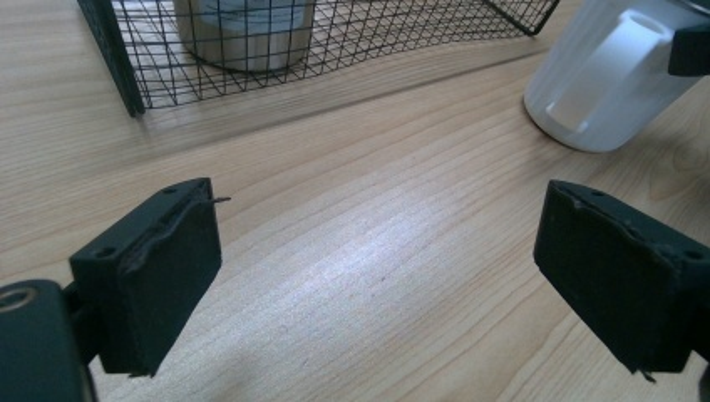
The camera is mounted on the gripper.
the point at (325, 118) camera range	22 centimeters
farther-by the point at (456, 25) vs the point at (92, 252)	28 centimeters
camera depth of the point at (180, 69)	22 centimeters
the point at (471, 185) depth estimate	22 centimeters
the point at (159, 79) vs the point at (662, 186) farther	The point at (662, 186)
